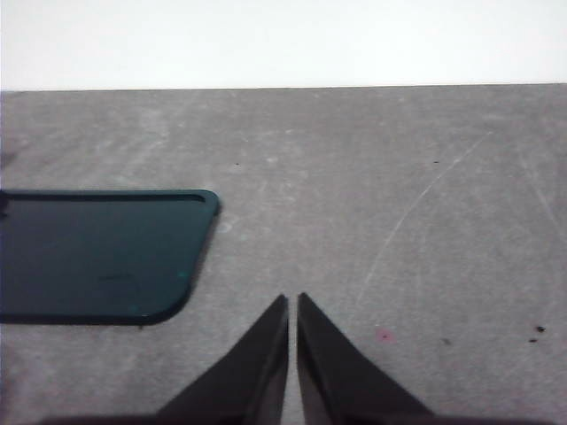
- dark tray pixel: column 97, row 257
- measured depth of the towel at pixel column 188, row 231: no towel in view
